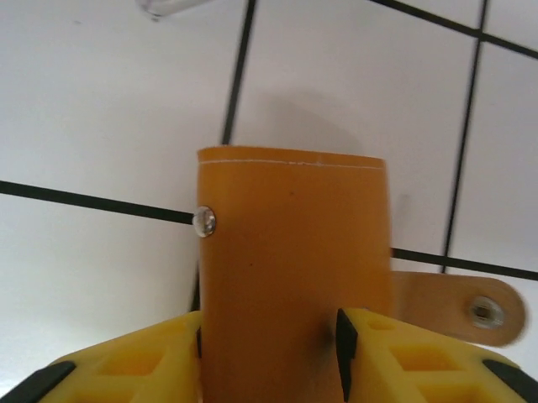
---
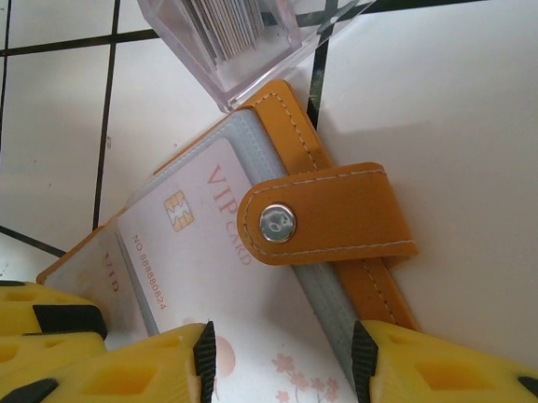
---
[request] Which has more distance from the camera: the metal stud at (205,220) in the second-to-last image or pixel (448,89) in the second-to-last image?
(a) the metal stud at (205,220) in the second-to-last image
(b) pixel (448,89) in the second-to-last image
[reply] b
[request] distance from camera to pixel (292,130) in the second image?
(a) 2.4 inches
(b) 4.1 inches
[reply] b
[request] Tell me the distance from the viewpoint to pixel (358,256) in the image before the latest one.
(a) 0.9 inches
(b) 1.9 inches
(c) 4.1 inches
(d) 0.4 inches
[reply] c
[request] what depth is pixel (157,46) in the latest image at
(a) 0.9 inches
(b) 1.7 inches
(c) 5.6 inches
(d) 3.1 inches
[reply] c
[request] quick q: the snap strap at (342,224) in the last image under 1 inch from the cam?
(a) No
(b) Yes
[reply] a
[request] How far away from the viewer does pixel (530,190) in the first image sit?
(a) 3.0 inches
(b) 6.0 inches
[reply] b
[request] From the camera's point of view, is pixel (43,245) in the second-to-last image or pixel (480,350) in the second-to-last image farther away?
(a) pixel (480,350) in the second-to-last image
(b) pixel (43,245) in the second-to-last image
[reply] b
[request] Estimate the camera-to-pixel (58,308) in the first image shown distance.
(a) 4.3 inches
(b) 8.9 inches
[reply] a
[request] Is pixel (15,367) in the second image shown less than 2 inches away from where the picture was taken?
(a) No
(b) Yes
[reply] a
